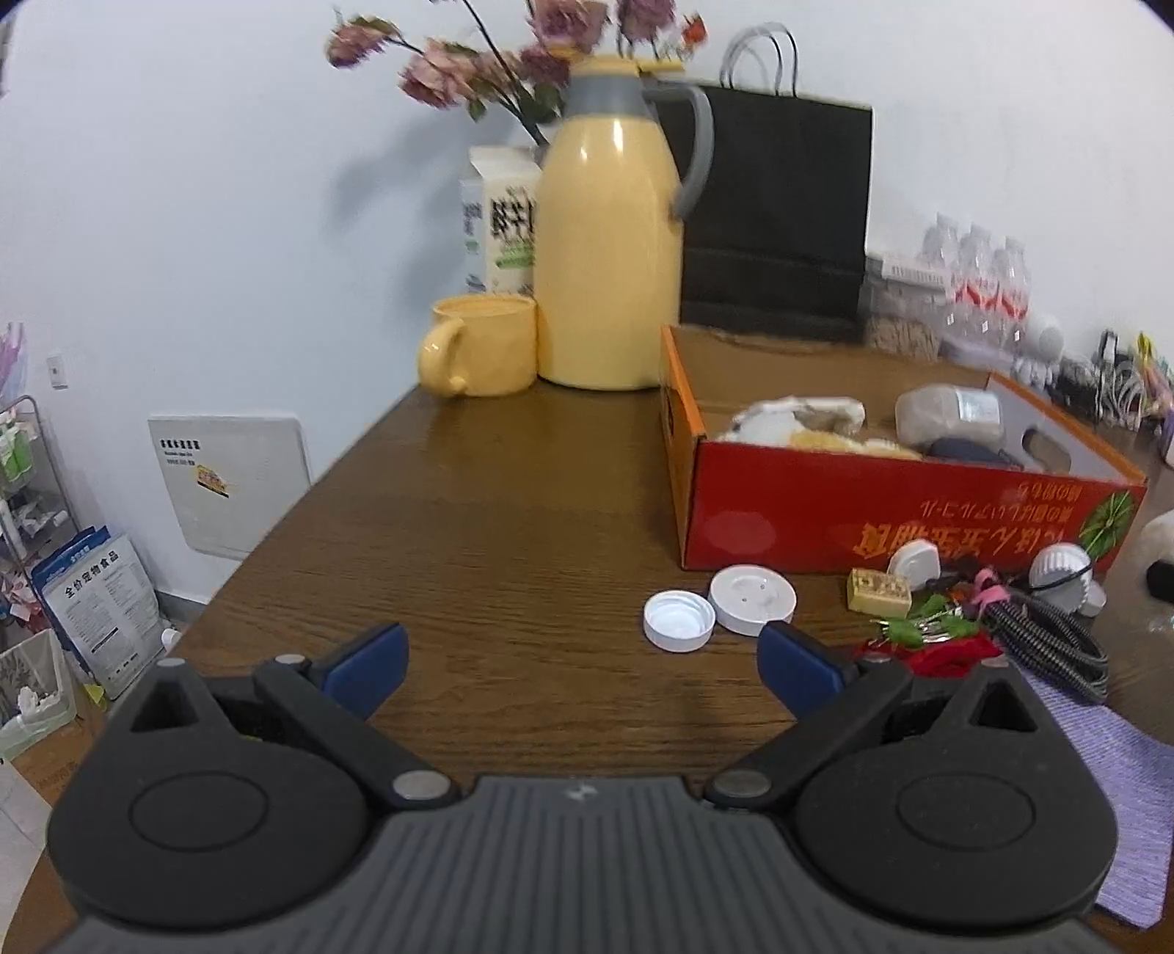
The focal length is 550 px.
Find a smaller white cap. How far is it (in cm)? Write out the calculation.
Position in the image: (679, 621)
Endpoints: (643, 621), (715, 621)
Apparent size = 715 - 643 = 72 px
Actual size ≈ 3.1 cm
Depth = focal length · actual size / apparent size = 550 · 3.1 / 72 = 23.7 cm
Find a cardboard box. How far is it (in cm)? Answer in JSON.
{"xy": [792, 511], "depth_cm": 24.2}
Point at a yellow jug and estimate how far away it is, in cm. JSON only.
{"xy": [613, 200], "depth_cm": 41.5}
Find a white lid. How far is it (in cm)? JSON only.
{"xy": [748, 597], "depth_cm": 23.6}
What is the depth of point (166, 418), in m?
0.868
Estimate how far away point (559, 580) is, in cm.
26.3
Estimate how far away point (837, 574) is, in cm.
26.1
